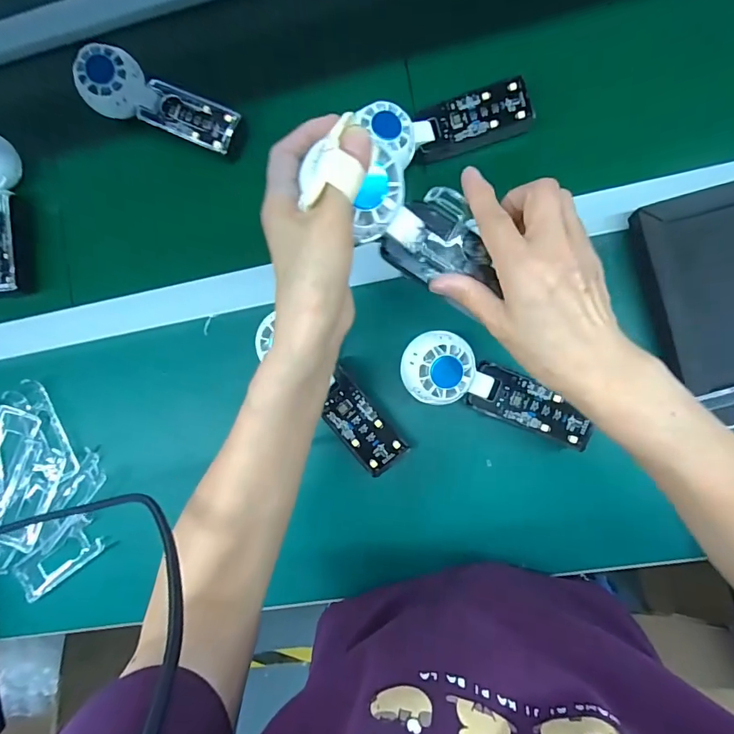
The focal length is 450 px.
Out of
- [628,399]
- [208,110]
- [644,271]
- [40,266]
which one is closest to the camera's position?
[628,399]

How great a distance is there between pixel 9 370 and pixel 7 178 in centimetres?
20.5

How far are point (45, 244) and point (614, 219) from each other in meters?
0.588

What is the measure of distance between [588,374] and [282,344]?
16.9 centimetres

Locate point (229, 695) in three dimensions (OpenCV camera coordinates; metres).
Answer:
(-0.078, 0.185, 0.253)

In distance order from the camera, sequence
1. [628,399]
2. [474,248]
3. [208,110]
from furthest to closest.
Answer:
[208,110]
[474,248]
[628,399]

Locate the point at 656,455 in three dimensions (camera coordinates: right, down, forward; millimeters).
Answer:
(154, 47, 239)

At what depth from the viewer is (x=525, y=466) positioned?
0.431 m

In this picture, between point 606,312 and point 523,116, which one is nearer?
point 606,312

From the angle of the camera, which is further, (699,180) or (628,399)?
(699,180)

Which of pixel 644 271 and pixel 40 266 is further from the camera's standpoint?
pixel 40 266

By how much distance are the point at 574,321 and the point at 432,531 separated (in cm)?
27.2

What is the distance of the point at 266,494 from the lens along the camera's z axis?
269 millimetres

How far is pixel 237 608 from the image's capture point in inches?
10.45

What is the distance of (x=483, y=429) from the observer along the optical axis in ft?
1.443

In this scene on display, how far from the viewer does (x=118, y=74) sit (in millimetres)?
436

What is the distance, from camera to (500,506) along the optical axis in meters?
0.433

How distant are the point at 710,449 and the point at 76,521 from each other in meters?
0.547

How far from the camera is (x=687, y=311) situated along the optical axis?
1.228 feet

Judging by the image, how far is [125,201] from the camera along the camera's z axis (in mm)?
566

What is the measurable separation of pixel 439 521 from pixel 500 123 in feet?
1.242

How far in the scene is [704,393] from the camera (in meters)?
0.370

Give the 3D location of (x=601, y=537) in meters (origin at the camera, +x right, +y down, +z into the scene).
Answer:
(0.210, 0.152, 0.403)
